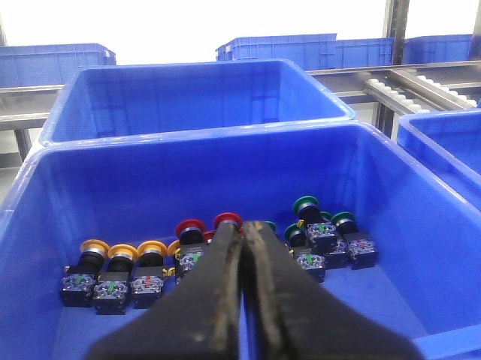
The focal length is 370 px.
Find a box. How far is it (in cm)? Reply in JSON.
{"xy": [114, 101], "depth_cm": 73.3}
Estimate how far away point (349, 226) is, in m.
0.51
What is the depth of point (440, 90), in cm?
104.4
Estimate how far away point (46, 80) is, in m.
1.34
